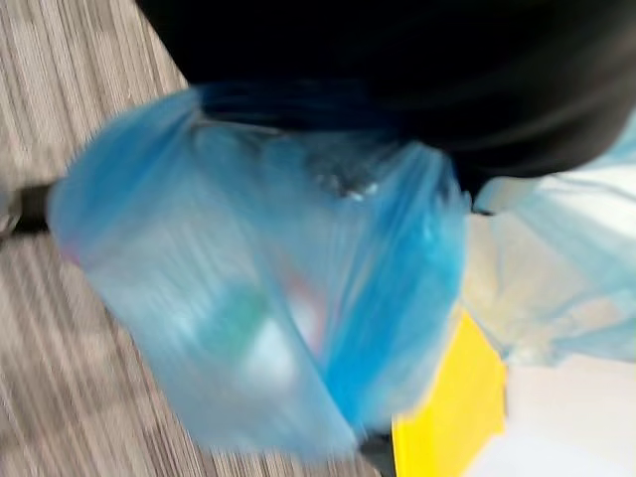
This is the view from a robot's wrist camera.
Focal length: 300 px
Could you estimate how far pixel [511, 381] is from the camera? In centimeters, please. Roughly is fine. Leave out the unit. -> 59
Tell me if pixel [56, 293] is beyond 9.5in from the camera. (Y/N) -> Y
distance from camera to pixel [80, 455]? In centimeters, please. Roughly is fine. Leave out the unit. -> 46
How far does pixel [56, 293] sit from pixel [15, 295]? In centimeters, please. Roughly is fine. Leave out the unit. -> 4
